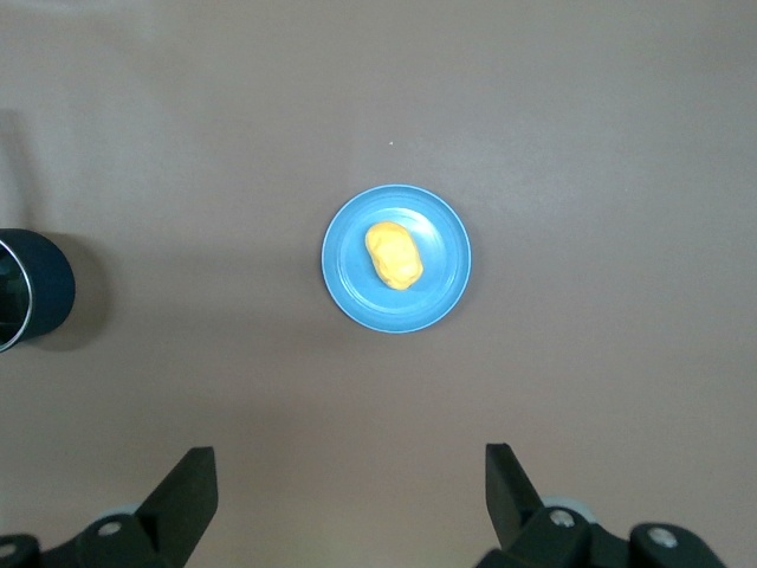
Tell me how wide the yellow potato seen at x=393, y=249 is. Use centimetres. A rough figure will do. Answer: 6 centimetres
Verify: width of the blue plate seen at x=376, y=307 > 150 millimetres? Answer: yes
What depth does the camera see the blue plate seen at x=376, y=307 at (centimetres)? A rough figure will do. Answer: 63 centimetres
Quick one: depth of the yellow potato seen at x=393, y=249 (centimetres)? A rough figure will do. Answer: 57 centimetres
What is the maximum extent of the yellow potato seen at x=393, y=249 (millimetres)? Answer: 89 millimetres
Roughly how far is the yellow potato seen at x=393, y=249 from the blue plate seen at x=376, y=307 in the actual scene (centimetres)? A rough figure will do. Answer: 10 centimetres
